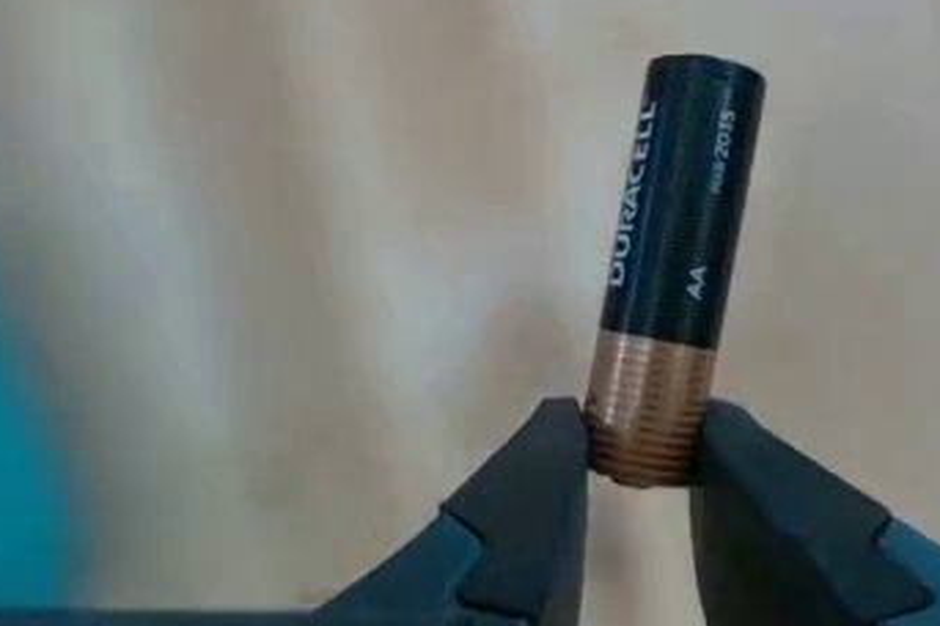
Q1. Please say which way the battery must be moved horizontally for it to be centred in this photo.
A1. left

Q2. Does the battery have a width smaller than 0.031 m?
A2. yes

